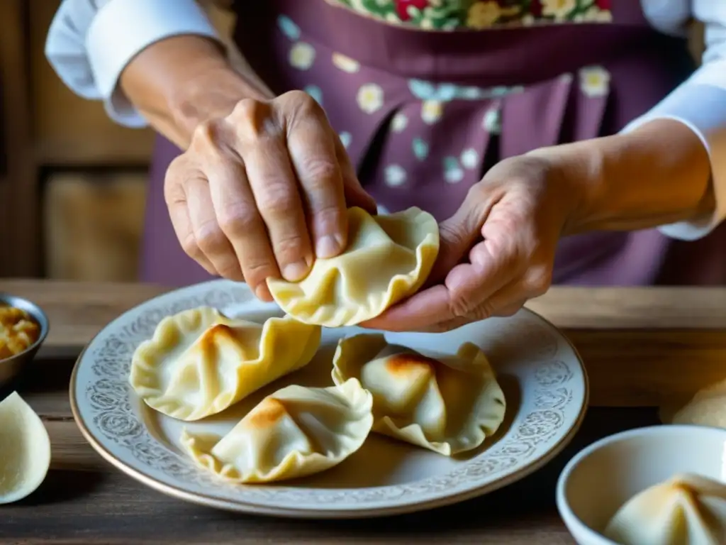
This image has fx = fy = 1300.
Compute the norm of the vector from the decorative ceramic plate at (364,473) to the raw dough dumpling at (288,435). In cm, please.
4.3 cm
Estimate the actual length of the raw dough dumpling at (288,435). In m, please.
0.092 m
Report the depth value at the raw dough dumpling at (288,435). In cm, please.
65.5 cm
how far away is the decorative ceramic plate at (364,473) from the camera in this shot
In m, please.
0.654 m
